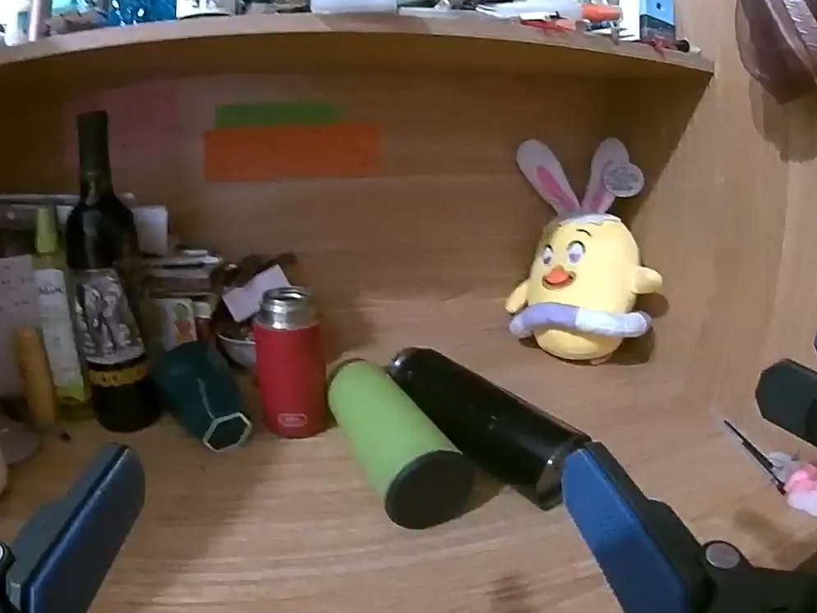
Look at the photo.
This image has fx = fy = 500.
Query: Sliding the wine bottle near column 102, row 227 toward the green cup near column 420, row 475? Push it right or left, as the camera sees it? Format: JSON
Result: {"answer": "right"}
Query: If the green cup and the yellow chick plush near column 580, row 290 swapped places, on which side of the yellow chick plush would the green cup then be in the image, left or right? Format: JSON
Result: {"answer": "right"}
Query: Would the horizontal pixel coordinate of the centre be smaller than that of the yellow chick plush? Format: JSON
Result: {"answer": "yes"}
